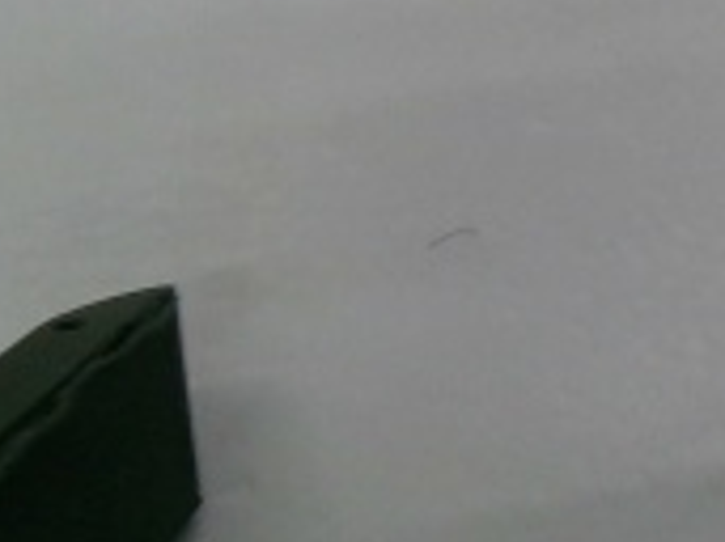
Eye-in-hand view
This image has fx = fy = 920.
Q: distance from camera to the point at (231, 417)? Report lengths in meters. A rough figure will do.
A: ~0.11 m
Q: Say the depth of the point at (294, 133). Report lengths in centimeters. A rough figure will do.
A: ~12 cm
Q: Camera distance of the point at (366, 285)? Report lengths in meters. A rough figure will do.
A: ~0.11 m
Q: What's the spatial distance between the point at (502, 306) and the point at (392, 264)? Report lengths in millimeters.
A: ~14 mm
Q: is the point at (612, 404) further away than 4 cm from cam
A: yes
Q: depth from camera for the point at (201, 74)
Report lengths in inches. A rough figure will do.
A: ~5 in
